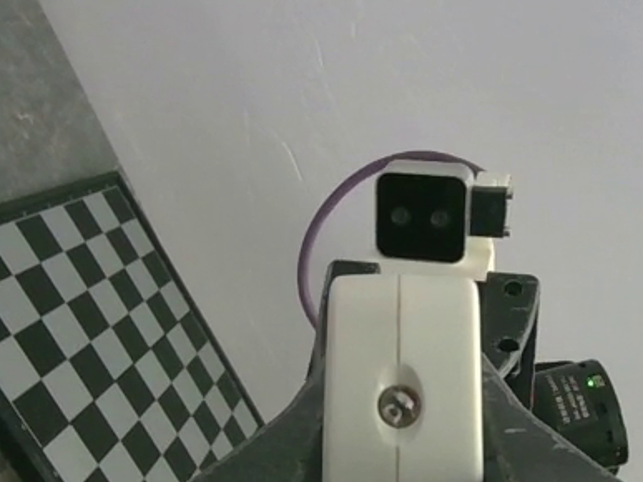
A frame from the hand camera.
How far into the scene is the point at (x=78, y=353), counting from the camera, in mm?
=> 566
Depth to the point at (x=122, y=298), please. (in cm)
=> 65.4
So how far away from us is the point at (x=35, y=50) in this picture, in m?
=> 0.761
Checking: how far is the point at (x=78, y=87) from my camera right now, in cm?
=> 81.2
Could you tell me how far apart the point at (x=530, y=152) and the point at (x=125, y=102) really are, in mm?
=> 454
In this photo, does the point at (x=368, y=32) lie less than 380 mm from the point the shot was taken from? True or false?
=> False.
